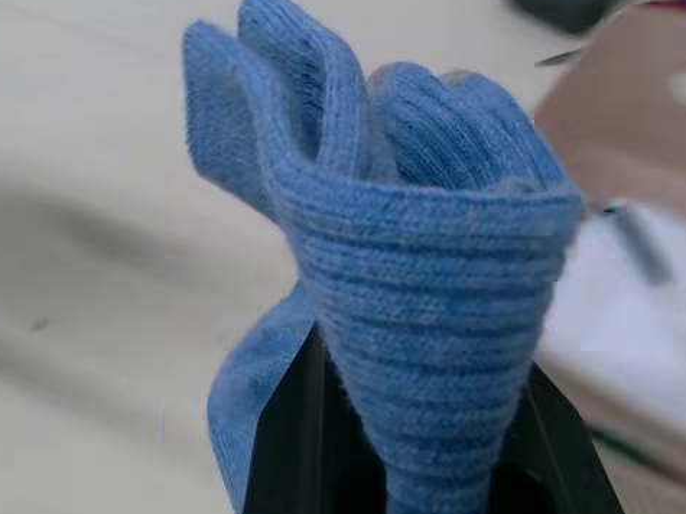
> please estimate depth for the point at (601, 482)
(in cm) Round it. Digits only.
6
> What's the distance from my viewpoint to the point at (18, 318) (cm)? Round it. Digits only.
29
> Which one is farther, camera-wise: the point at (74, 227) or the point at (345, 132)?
point at (74, 227)
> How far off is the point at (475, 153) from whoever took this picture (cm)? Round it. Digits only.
7
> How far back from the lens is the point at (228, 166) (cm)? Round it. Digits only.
9
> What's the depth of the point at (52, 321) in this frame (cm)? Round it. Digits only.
29
